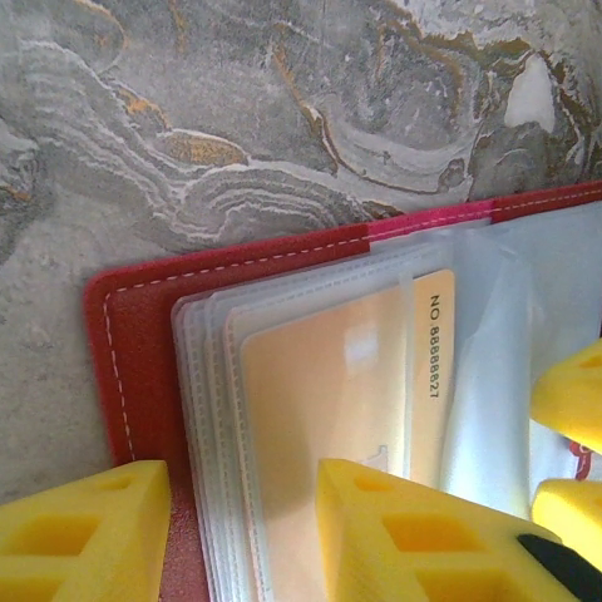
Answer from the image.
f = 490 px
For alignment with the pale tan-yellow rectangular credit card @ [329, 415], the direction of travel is right.
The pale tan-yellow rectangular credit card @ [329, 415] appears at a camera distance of 10.1 cm.
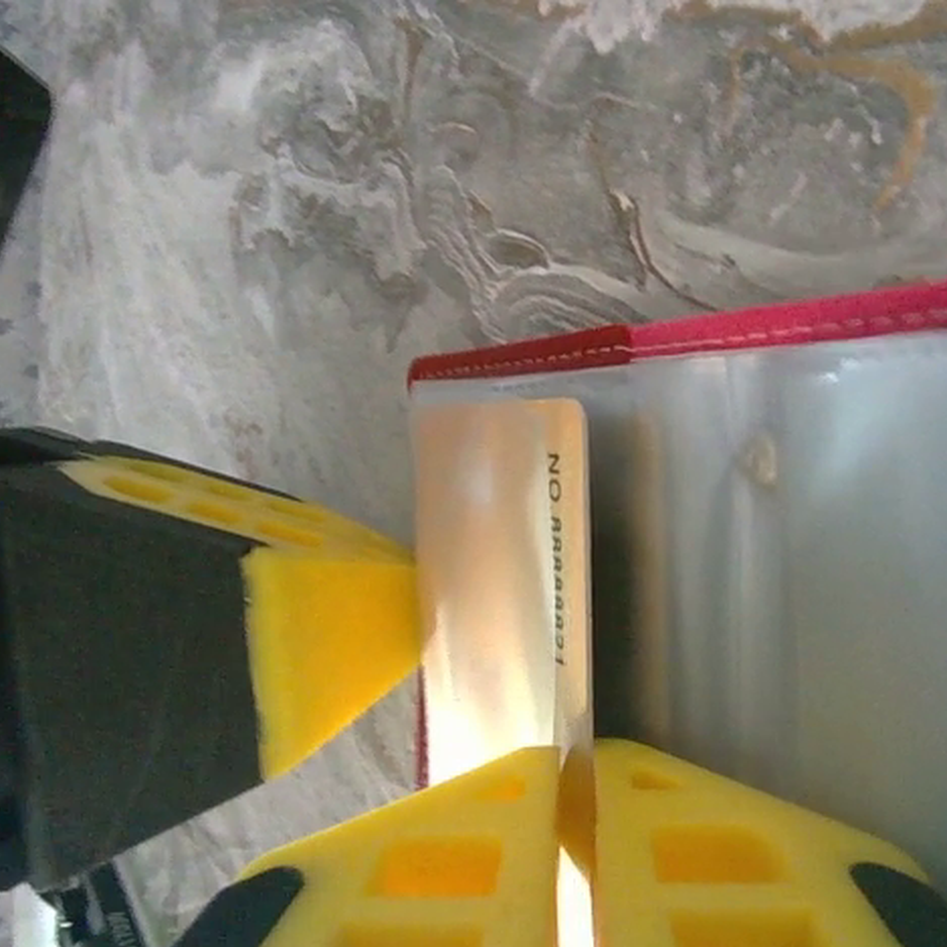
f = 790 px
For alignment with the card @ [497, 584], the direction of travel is left.
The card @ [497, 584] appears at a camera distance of 11.0 cm.
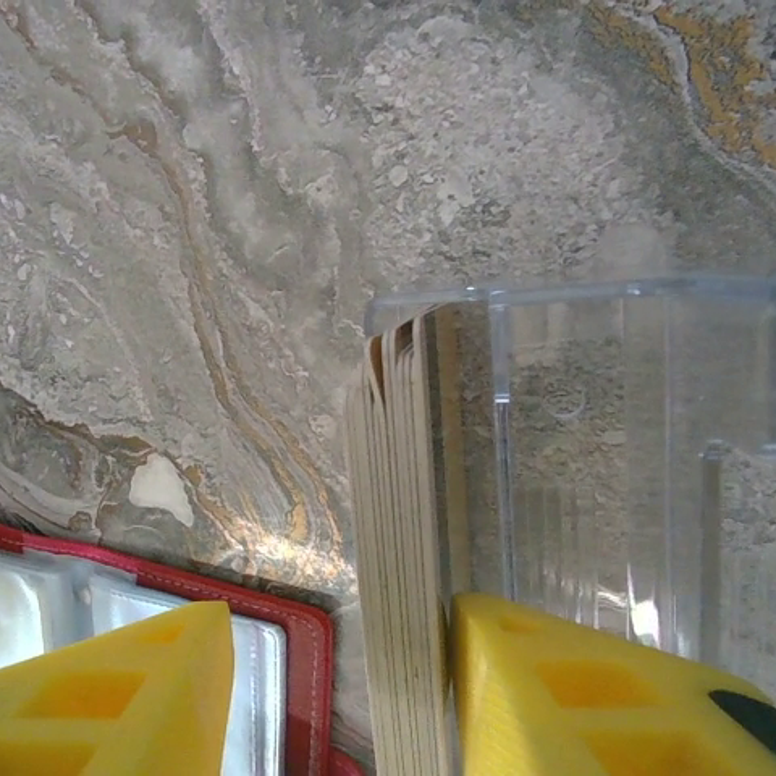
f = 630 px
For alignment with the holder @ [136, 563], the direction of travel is left.
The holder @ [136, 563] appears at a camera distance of 17.6 cm.
